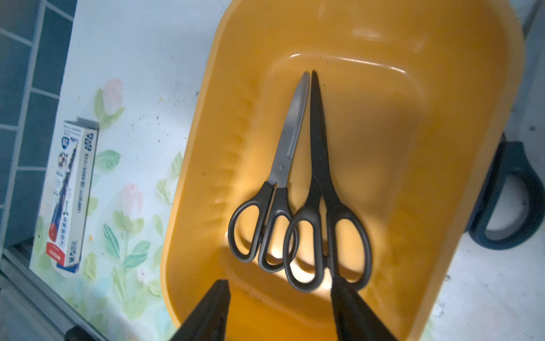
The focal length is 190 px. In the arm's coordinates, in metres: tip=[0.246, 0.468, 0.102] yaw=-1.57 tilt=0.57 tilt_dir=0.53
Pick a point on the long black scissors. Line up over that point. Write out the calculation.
Long black scissors: at (322, 188)
Going straight down, the gripper lands at: (303, 237)
Error right in the image: about 0.017 m
Error up in the image: about 0.042 m
Image right, in the arm's axes = (cos(yaw), sin(yaw)) = (cos(-1.57), sin(-1.57)) = (0.001, -1.000)
Image up, in the arm's axes = (-sin(yaw), cos(yaw)) = (1.000, 0.001)
Move = error right * image right + error up * image up = 0.017 * (0.001, -1.000) + 0.042 * (1.000, 0.001) = (0.042, -0.017) m
New position = tip + move = (0.246, 0.468) + (0.042, -0.017) = (0.288, 0.451) m
Distance to move = sqrt(0.042^2 + (-0.017)^2) = 0.045 m
Lined up to begin with (within 0.02 m)? 0.045 >= 0.02, so no
